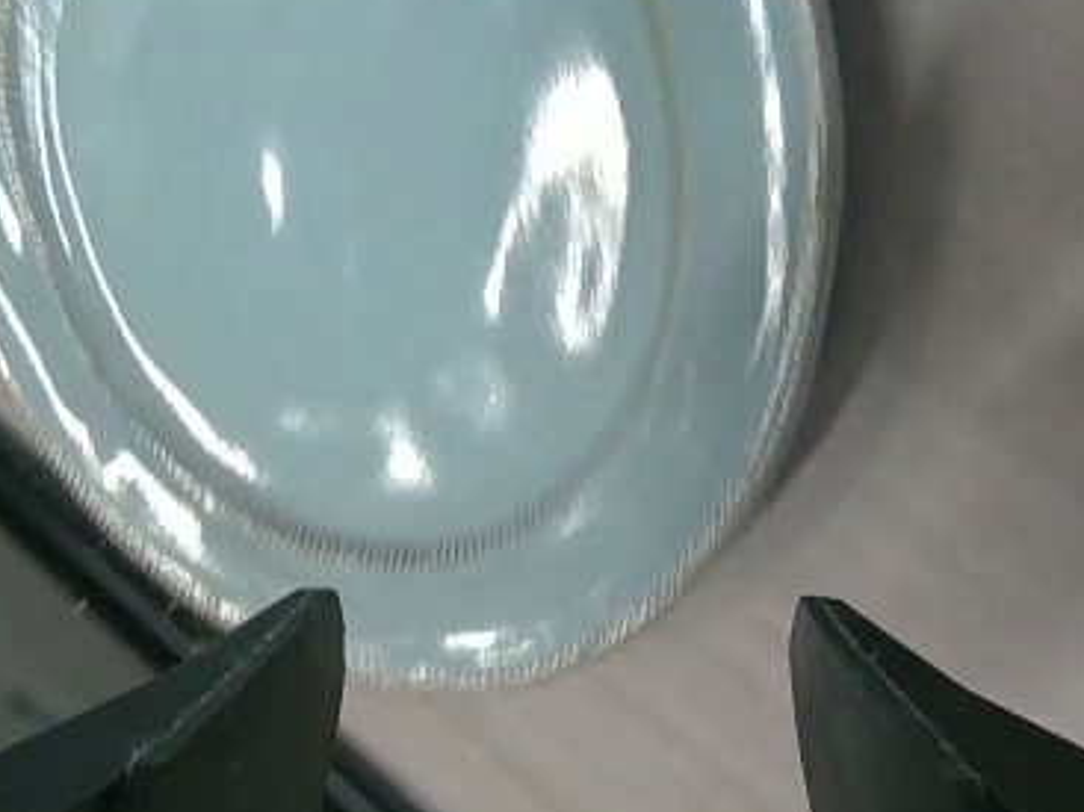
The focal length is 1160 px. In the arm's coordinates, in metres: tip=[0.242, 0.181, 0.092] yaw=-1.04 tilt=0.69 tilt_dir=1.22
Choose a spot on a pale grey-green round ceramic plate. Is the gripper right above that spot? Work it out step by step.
Pale grey-green round ceramic plate: pixel (379, 116)
Going straight down, the gripper lands at: (739, 467)
Error right in the picture ≈ -0.081 m
Error up in the picture ≈ 0.056 m
Picture right, in the arm's axes = (cos(yaw), sin(yaw)) = (cos(-1.04), sin(-1.04)) = (0.506, -0.862)
Picture up, in the arm's axes = (-sin(yaw), cos(yaw)) = (0.862, 0.506)
Move = error right · picture right + error up · picture up = -0.081 · (0.506, -0.862) + 0.056 · (0.862, 0.506) = (0.007, 0.098) m
Goal = tip + move = (0.242, 0.181) + (0.007, 0.098) = (0.249, 0.279) m
Length of the move = √(0.007² + 0.098²) = 0.098 m
Lined up (within 0.02 m)? 0.098 ≥ 0.02, so no
